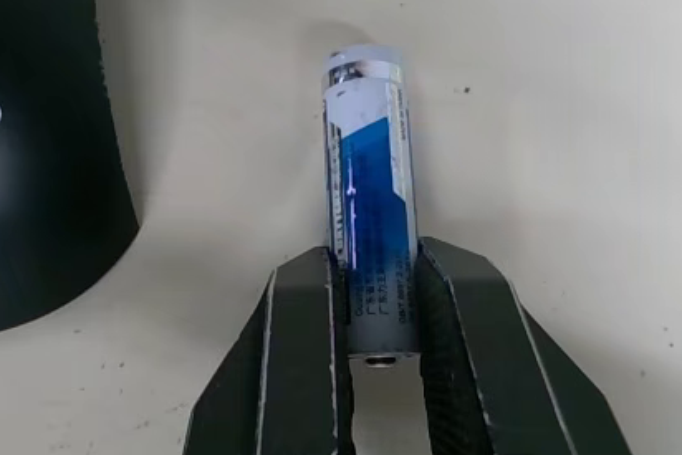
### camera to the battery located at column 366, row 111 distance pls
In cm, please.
approximately 9.9 centimeters

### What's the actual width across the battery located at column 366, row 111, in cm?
approximately 1.2 centimeters

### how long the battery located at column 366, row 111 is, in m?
approximately 0.050 meters

